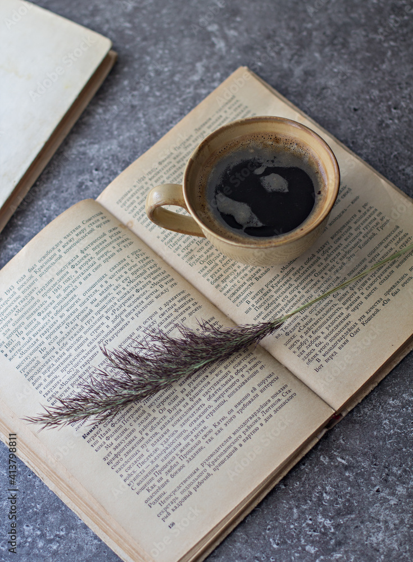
Let me know the depth of the surface at [197, 251]. Answer in centimetres. Roughly is fine. 40
Let me know the depth of the beige ceramic mug at [206, 205]. Answer in centimetres. Roughly is fine. 37
Let me know the depth of the mug handle. Answer in centimetres. Roughly is fine. 37
Let me know the depth of the surface at [81, 448]. Answer in centimetres. Roughly is fine. 36
Let me know the depth of the surface at [307, 26]. Answer in centimetres. Roughly is fine. 45
Let me know the depth of the surface at [96, 240]. Answer in centimetres. Roughly is fine. 40
